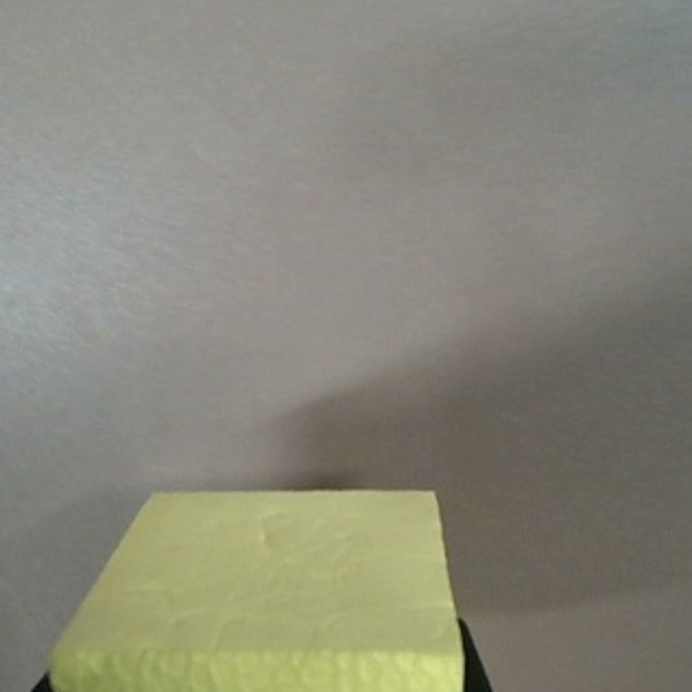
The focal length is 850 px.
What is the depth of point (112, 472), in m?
0.23
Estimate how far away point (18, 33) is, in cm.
20.5
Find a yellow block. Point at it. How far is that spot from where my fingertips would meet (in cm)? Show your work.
Where the fingertips would meet: pixel (276, 682), depth ≈ 16.4 cm
Yellow block: pixel (258, 669), depth ≈ 11.9 cm
Forward = object depth − fingertip depth = 11.9 − 16.4 = -4.5 cm
Right of the fingertips ≈ 0.0 cm
Down from the fingertips ≈ -1.9 cm
Straight-line distance = √(forward² + right² + down²) = √((-4.5)² + 0.0² + (-1.9)²) = 4.9 cm
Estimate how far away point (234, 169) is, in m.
0.21
